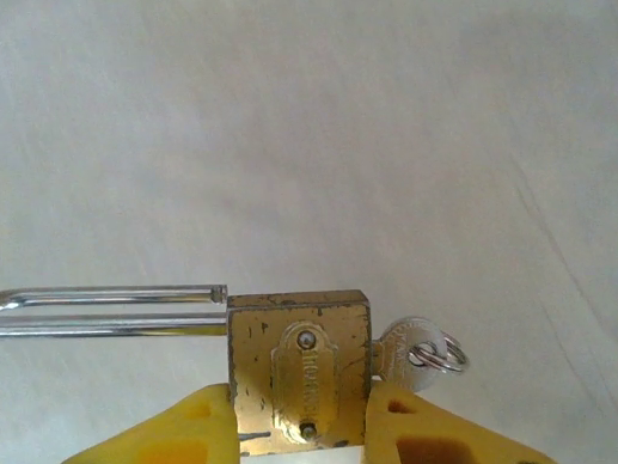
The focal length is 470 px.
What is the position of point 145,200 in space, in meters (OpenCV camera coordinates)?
(-0.049, -0.009, 0.138)

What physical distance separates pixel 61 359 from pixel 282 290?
3.26 inches

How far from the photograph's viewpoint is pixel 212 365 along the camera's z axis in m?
0.133

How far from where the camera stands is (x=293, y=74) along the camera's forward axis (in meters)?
0.122

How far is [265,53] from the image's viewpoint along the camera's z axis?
0.408 ft

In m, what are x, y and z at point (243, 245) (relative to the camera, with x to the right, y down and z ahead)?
(-0.018, 0.004, 0.129)

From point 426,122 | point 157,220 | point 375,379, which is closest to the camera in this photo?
point 375,379

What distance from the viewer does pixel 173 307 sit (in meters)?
0.111

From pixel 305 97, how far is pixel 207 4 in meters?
0.040

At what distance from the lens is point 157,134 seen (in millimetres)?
136

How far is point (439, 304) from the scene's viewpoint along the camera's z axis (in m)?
0.114

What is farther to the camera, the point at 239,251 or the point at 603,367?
the point at 239,251

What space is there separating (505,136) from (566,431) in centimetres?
6.8

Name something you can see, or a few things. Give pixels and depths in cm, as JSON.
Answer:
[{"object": "pale table", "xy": [311, 93], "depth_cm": 12.1}, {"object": "padlock", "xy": [299, 362], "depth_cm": 8.3}]

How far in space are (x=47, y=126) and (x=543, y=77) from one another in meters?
0.143

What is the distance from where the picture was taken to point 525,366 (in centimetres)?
10.8

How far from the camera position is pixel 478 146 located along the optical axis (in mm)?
110
